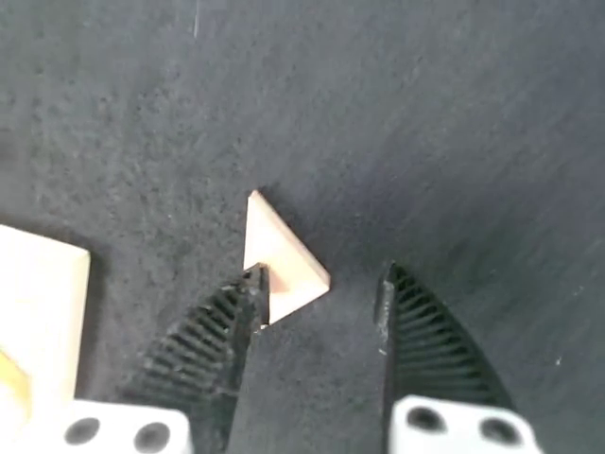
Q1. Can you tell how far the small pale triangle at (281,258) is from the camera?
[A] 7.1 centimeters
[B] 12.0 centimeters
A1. [B]

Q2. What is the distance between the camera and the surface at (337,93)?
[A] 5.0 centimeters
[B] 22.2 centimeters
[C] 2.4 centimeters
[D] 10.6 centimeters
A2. [D]

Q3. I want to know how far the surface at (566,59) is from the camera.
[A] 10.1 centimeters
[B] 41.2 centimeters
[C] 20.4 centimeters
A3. [A]

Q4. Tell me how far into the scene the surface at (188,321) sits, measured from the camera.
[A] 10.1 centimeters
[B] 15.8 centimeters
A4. [A]

